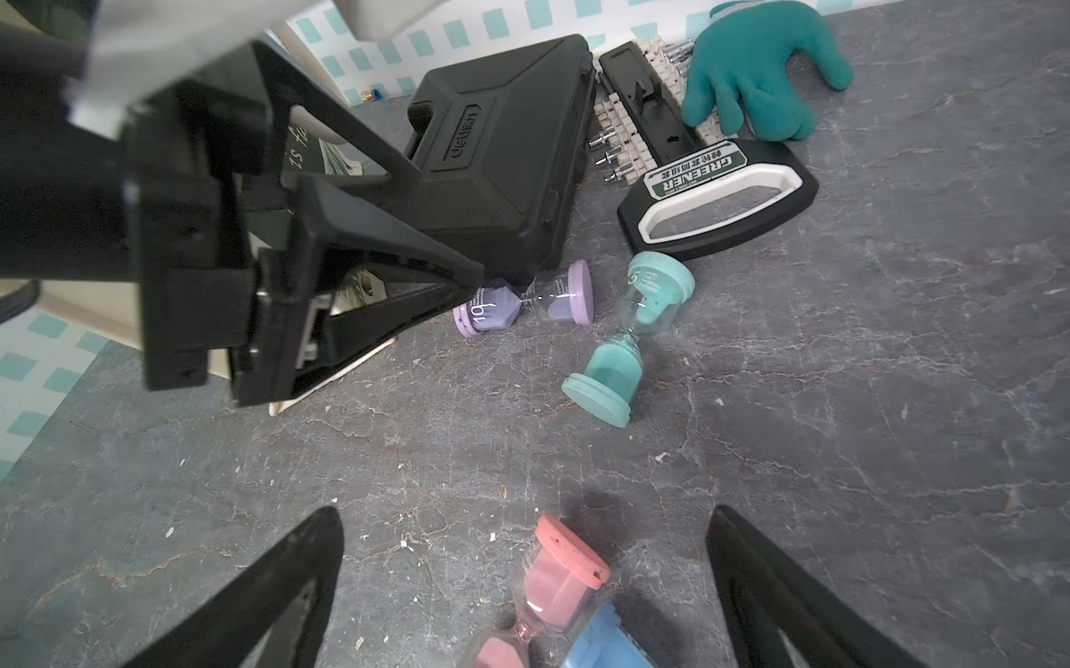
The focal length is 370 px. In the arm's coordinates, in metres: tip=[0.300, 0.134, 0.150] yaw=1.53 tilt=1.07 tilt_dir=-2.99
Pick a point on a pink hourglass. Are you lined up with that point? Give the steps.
Pink hourglass: at (555, 585)
Where the gripper would land if lowered straight down: (606, 561)
Gap right in the image ≈ -0.025 m
Gap up in the image ≈ -0.009 m
Image right, in the arm's axes = (cos(yaw), sin(yaw)) = (cos(1.53), sin(1.53)) = (0.041, 0.999)
Image up, in the arm's axes = (-sin(yaw), cos(yaw)) = (-0.999, 0.041)
Move = gap right × image right + gap up × image up = -0.025 × (0.041, 0.999) + (-0.009) × (-0.999, 0.041) = (0.008, -0.025) m
Target = tip + move = (0.300, 0.134) + (0.008, -0.025) = (0.308, 0.109) m
Distance to move = √(0.008² + (-0.025)²) = 0.026 m
Lined up (within 0.02 m)? 0.026 ≥ 0.02, so no
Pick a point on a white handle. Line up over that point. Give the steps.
White handle: at (718, 197)
Where the gripper would land if lowered straight down: (606, 561)
Gap right in the image ≈ 0.107 m
Gap up in the image ≈ 0.220 m
Image right, in the arm's axes = (cos(yaw), sin(yaw)) = (cos(1.53), sin(1.53)) = (0.041, 0.999)
Image up, in the arm's axes = (-sin(yaw), cos(yaw)) = (-0.999, 0.041)
Move = gap right × image right + gap up × image up = 0.107 × (0.041, 0.999) + 0.220 × (-0.999, 0.041) = (-0.215, 0.116) m
Target = tip + move = (0.300, 0.134) + (-0.215, 0.116) = (0.085, 0.250) m
Distance to move = √((-0.215)² + 0.116²) = 0.244 m
Lined up already (within 0.02 m)? 0.244 ≥ 0.02, so no
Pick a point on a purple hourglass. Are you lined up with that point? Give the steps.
Purple hourglass: at (527, 300)
Where the gripper would land if lowered straight down: (606, 561)
Gap right in the image ≈ -0.049 m
Gap up in the image ≈ 0.175 m
Image right, in the arm's axes = (cos(yaw), sin(yaw)) = (cos(1.53), sin(1.53)) = (0.041, 0.999)
Image up, in the arm's axes = (-sin(yaw), cos(yaw)) = (-0.999, 0.041)
Move = gap right × image right + gap up × image up = -0.049 × (0.041, 0.999) + 0.175 × (-0.999, 0.041) = (-0.177, -0.042) m
Target = tip + move = (0.300, 0.134) + (-0.177, -0.042) = (0.123, 0.092) m
Distance to move = √((-0.177)² + (-0.042)²) = 0.182 m
Lined up (within 0.02 m)? 0.182 ≥ 0.02, so no
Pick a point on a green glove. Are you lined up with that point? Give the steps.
Green glove: at (759, 68)
Where the gripper would land if lowered straight down: (606, 561)
Gap right in the image ≈ 0.165 m
Gap up in the image ≈ 0.330 m
Image right, in the arm's axes = (cos(yaw), sin(yaw)) = (cos(1.53), sin(1.53)) = (0.041, 0.999)
Image up, in the arm's axes = (-sin(yaw), cos(yaw)) = (-0.999, 0.041)
Move = gap right × image right + gap up × image up = 0.165 × (0.041, 0.999) + 0.330 × (-0.999, 0.041) = (-0.323, 0.178) m
Target = tip + move = (0.300, 0.134) + (-0.323, 0.178) = (-0.023, 0.312) m
Distance to move = √((-0.323)² + 0.178²) = 0.369 m
Lined up (within 0.02 m)? 0.369 ≥ 0.02, so no
